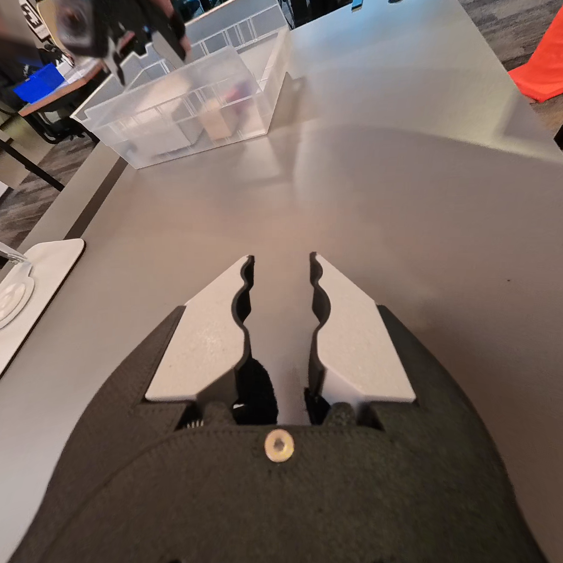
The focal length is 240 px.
(1) Give me the depth of point (222, 242). (Unit: cm)
Solution: 26.0
(2) How much distance separates the camera from point (380, 132)? (Unit: cm)
Solution: 25.9
(3) distance from point (420, 272) to point (264, 86)? (Unit: cm)
Solution: 29.5
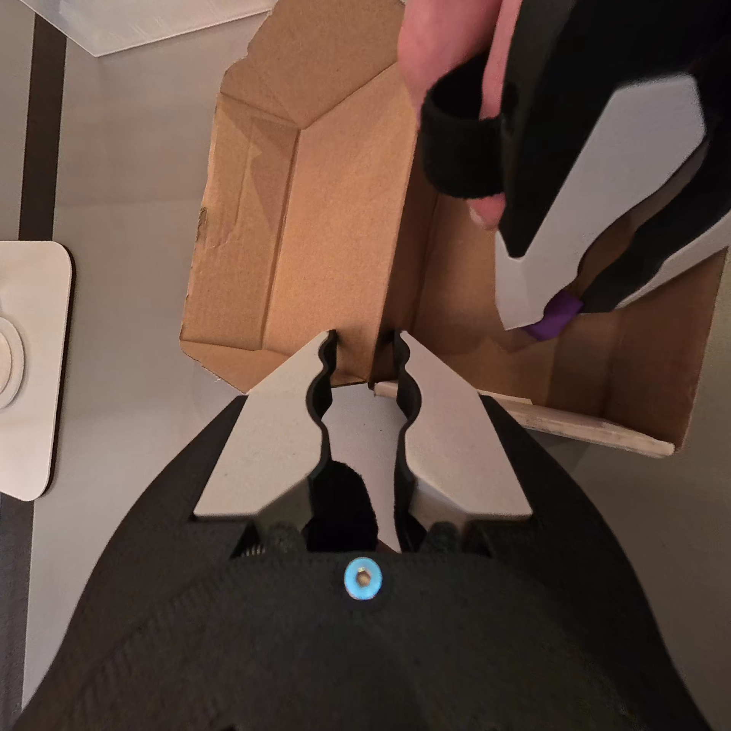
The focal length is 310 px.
(4) Give me the depth of point (463, 700). (Unit: cm)
Solution: 3.8
(5) How much distance separates the camera from point (592, 495)? (Unit: cm)
Solution: 15.1
(6) distance from point (175, 177) to point (592, 495)? (Unit: cm)
Solution: 34.0
